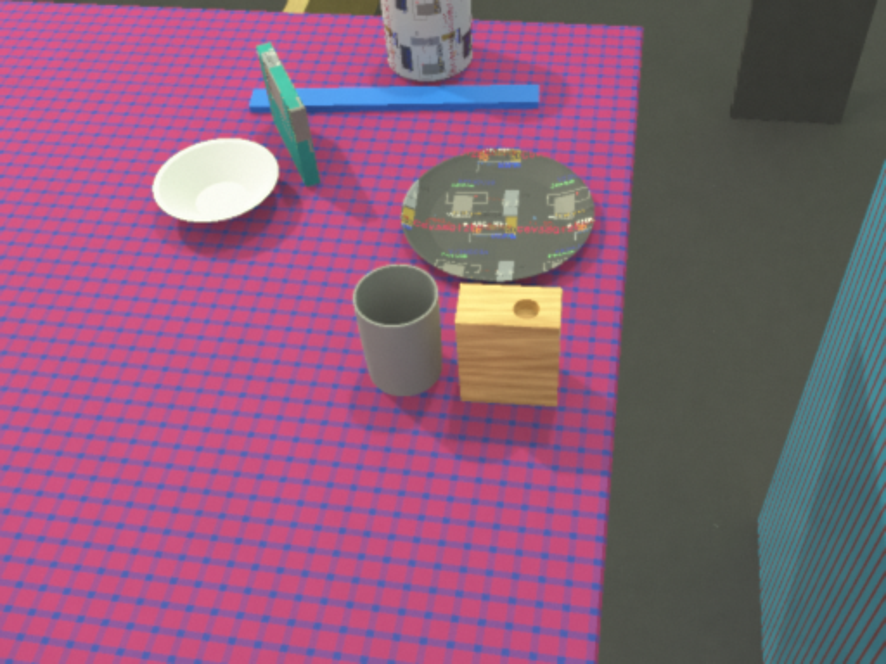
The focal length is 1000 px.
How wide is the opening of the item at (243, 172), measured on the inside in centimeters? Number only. 8.6
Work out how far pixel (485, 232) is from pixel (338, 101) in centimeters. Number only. 19.9
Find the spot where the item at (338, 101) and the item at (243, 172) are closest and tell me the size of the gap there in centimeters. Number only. 6.7
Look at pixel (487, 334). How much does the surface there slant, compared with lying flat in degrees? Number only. 90
